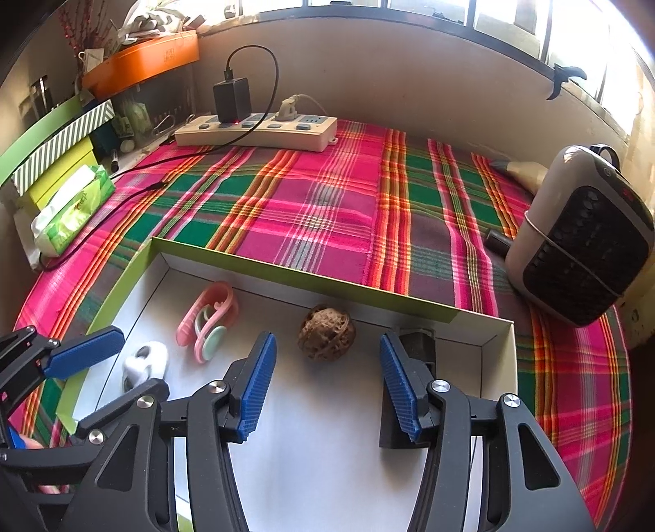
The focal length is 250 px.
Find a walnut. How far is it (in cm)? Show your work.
Pixel: (326, 335)
Opposite edges: (301, 326), (352, 343)
Size in the image = sqrt((352 - 301)^2 + (343 - 326)^2) = 54 px
Physical size ≈ 2.7 cm
Distance = focal length * physical size / size in the image = 250 * 2.7 / 54 = 12.5 cm
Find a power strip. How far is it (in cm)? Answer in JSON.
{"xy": [308, 131], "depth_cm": 27.1}
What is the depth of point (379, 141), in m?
0.317
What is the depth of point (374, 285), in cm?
16.8
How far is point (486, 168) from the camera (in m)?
0.302
